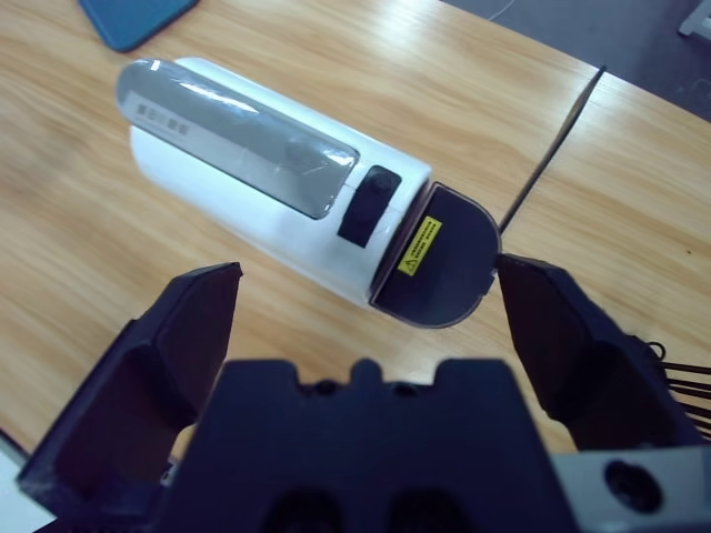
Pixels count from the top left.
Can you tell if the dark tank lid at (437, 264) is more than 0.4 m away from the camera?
No
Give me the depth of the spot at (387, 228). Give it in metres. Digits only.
0.194
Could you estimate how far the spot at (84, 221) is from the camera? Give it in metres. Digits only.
0.448
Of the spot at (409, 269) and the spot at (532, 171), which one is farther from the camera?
spot at (532, 171)
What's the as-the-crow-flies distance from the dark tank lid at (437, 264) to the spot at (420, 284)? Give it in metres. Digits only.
0.019
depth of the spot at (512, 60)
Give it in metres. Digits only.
0.440
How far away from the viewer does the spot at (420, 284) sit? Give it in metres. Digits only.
0.240
